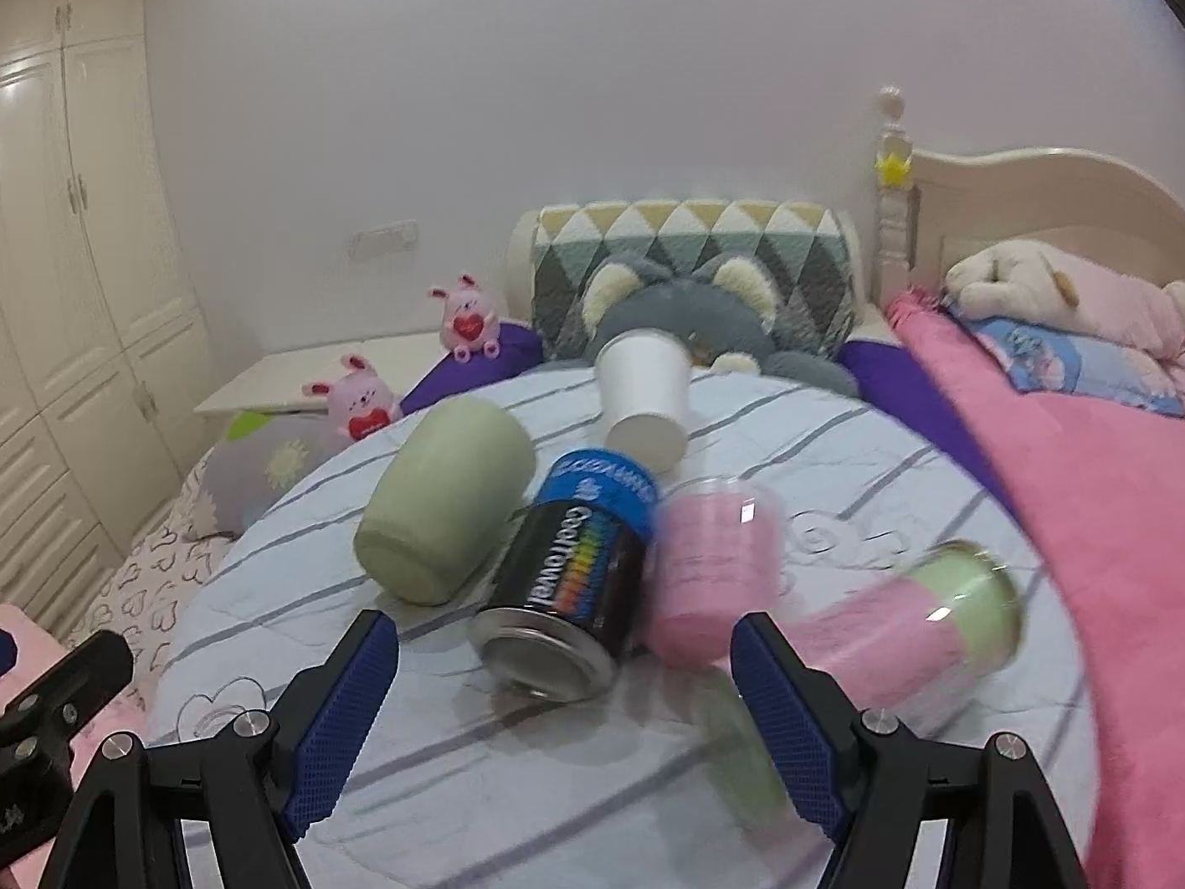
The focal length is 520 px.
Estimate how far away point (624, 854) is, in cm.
15.3
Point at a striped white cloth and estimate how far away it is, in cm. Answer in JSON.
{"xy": [512, 846], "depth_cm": 16.0}
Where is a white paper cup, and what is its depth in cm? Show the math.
Pixel: (643, 370)
Edge pixels: (601, 399), (688, 403)
Apparent span = √((688 - 601)² + (403 - 399)²) = 87 px
Physical span ≈ 5.8 cm
Distance = focal length · physical span / apparent span = 520 · 5.8 / 87 = 34.7 cm
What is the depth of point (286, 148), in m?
1.116
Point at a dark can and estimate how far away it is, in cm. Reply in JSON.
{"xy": [550, 630], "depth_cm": 18.5}
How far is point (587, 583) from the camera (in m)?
0.197
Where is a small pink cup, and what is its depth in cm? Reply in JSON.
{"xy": [721, 529], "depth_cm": 21.0}
